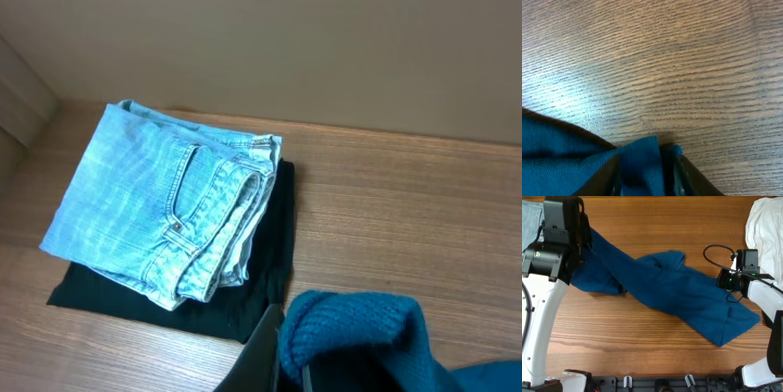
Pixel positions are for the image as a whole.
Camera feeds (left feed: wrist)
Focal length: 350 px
(1) Would the folded black garment near column 262, row 285 be more than 22 cm from the camera in this shot? Write 1 for yes and 0 for no.
Solution: 1
(2) Camera-to-point column 151, row 220 range?
Solution: around 43.0 cm
(3) Give the depth of point column 223, row 62 relative to the camera.
Solution: around 49.1 cm
(4) Based on this photo, what's the distance between point column 279, row 261 and the folded black garment near column 262, row 285?
Solution: around 4.0 cm
(5) Say which is nearer to the lens: point column 309, row 363 or point column 273, row 40.
Solution: point column 309, row 363
(6) Does point column 326, row 363 appear deeper in the image than point column 149, row 200? Write 1 for yes and 0 for no.
Solution: 0
